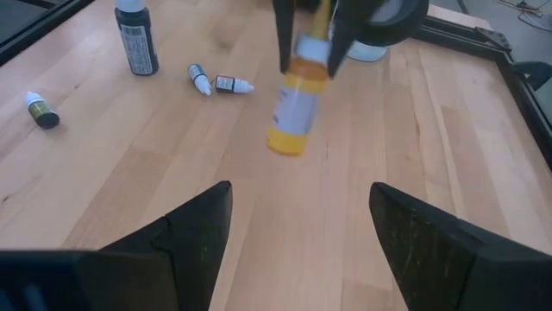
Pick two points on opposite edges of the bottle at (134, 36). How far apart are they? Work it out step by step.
True size ~ 3.3 cm
Edges: (122, 39), (151, 34)
Apparent size = sqrt((151 - 122)**2 + (39 - 34)**2) = 29 px
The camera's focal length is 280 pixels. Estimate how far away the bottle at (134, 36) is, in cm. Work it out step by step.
Distance = focal length * true size / apparent size = 280 * 3.3 / 29 = 31.9 cm
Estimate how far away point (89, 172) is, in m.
0.266
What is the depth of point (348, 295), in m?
0.242
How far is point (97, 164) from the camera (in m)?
0.272
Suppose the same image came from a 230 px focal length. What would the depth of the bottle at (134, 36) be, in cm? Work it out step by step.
Distance = focal length * true size / apparent size = 230 * 3.3 / 29 = 26.2 cm
